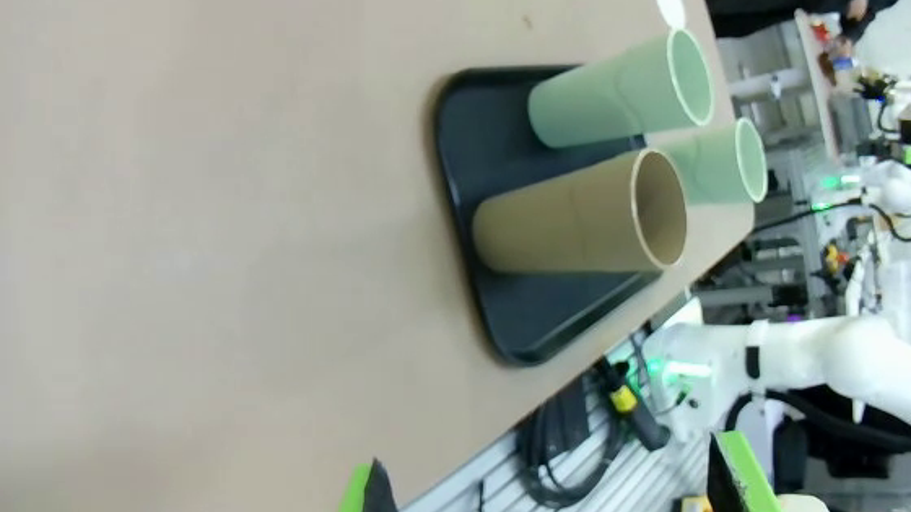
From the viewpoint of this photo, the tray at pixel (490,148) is 52 centimetres away.
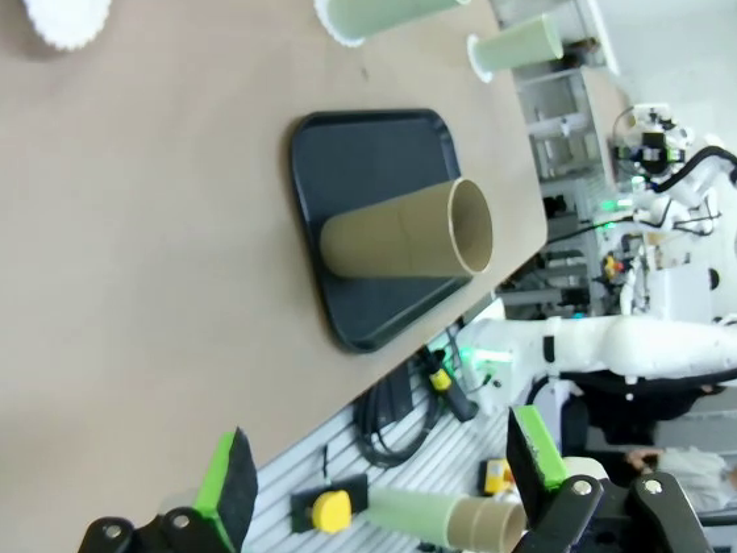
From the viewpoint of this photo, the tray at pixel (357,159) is 55 centimetres away.
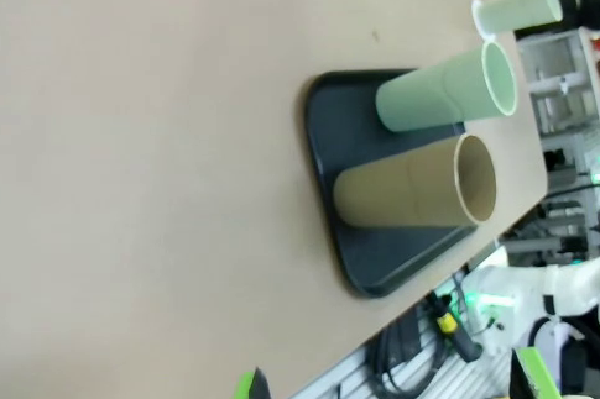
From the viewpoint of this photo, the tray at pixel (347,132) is 51 centimetres away.
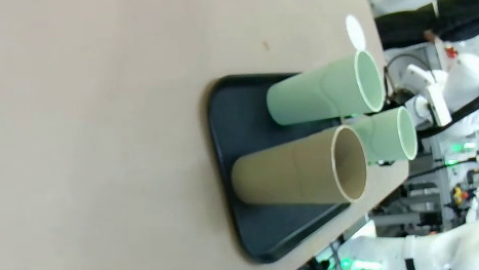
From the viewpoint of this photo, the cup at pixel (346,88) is 45 centimetres away.
